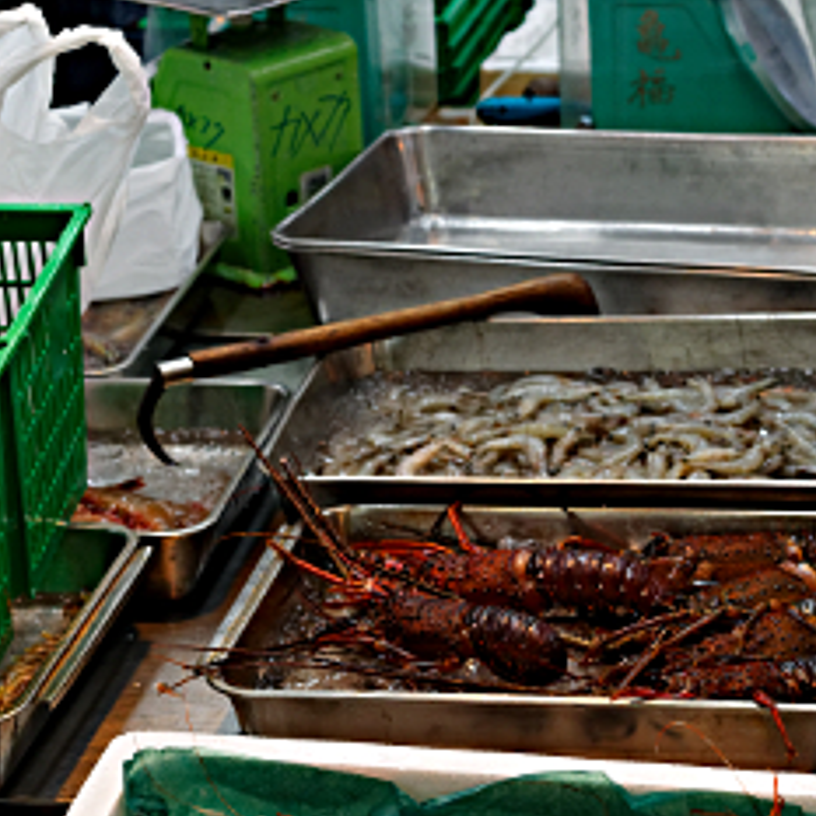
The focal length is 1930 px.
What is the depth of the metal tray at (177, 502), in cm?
240.8
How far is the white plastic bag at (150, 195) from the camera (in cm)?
270.3
